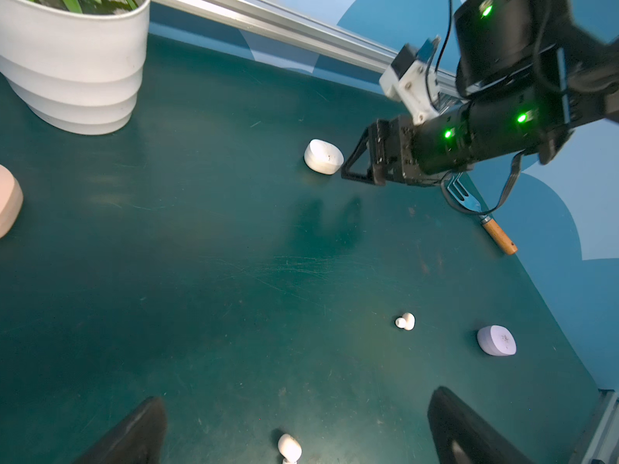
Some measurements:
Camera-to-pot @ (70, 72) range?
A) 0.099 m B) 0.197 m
B)
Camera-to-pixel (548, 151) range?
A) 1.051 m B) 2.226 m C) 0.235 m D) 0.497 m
C)
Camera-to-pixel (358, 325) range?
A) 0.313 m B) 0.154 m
A)
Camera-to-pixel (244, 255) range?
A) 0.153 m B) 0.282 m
B)
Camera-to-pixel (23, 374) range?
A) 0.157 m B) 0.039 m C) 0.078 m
A)
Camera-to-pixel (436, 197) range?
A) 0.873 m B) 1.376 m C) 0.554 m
C)
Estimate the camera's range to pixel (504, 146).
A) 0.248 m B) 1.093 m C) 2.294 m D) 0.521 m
A)
